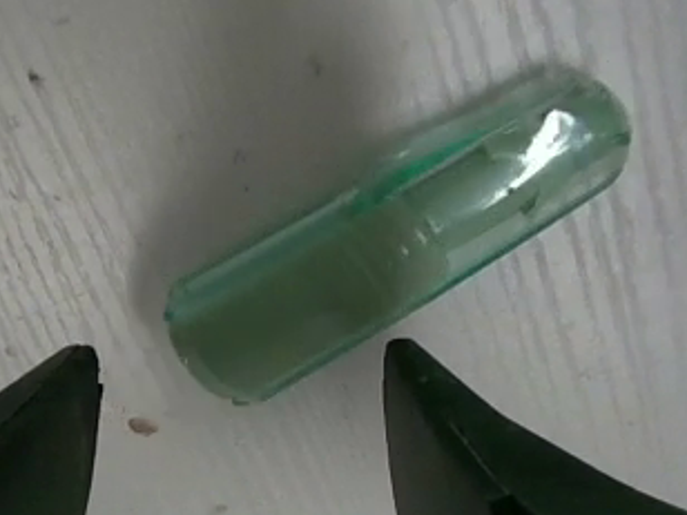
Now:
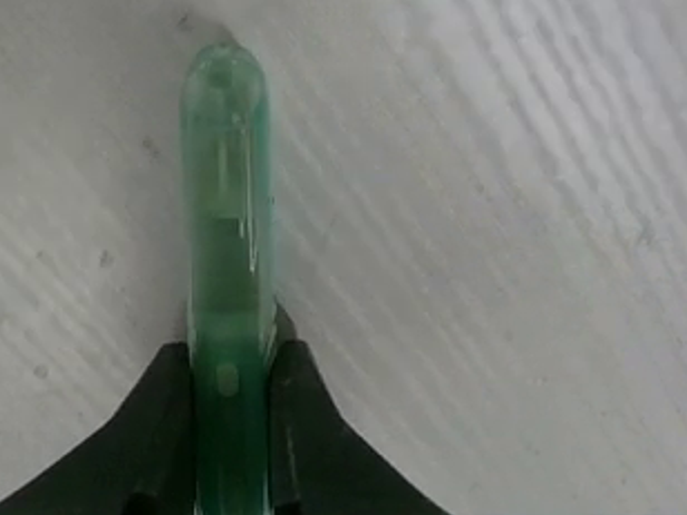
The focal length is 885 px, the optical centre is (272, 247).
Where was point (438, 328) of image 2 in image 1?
[511, 303]
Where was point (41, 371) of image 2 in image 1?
[143, 244]
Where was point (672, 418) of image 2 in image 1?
out of view
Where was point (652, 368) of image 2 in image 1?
[684, 392]
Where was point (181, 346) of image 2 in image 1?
on the gripper
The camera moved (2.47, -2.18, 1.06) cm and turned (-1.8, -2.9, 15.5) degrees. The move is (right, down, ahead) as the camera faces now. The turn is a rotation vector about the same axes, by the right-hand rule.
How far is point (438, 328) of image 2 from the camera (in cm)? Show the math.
Match in image 1: (511, 303)
Lens distortion: small
Corrected for the turn = (511, 303) rotated by (1.8, 2.9, -15.5) degrees = (562, 203)
Parallax in y = 203 - 328 = -125 px
Pixels from centre = 203 - 247 = -44 px
Depth = (focal length * move down - pixels from centre * move ahead) / parallax = (885 * (-2.18) - (-44) * 1.06) / (-125) = (-1929.3 - (-46.64)) / (-125) = -1882.66 / (-125) = 15.1 cm
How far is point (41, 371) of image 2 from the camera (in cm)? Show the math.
Match in image 1: (143, 244)
Lens distortion: small
Corrected for the turn = (143, 244) rotated by (1.8, 2.9, -15.5) degrees = (188, 245)
Parallax in x = 188 - 41 = 147 px
Pixels from centre = 188 - 272 = -84 px
Depth = (focal length * move right - pixels from centre * move ahead) / parallax = (885 * 2.47 - (-84) * 1.06) / 147 = (2185.95 - (-89.04)) / 147 = 2274.99 / 147 = 15.5 cm
